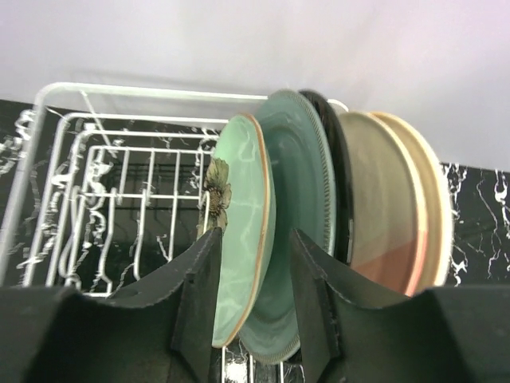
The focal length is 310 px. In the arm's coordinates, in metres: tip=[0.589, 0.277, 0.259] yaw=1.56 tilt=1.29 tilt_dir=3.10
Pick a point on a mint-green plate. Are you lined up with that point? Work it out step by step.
Mint-green plate: at (295, 136)
Spot straight below the gripper: (234, 293)
Gap right in the picture: about 0.035 m
Gap up in the picture: about 0.091 m
Picture right, in the arm's axes = (cos(yaw), sin(yaw)) = (cos(1.56), sin(1.56)) = (0.011, 1.000)
Picture up, in the arm's axes = (-sin(yaw), cos(yaw)) = (-1.000, 0.011)
Move = gap right * picture right + gap up * picture up = 0.035 * (0.011, 1.000) + 0.091 * (-1.000, 0.011) = (-0.091, 0.036) m
New position = tip + move = (0.589, 0.277) + (-0.091, 0.036) = (0.498, 0.313) m
Distance to move = sqrt((-0.091)^2 + 0.036^2) = 0.098 m
Lined up (within 0.02 m)? 0.098 >= 0.02, so no
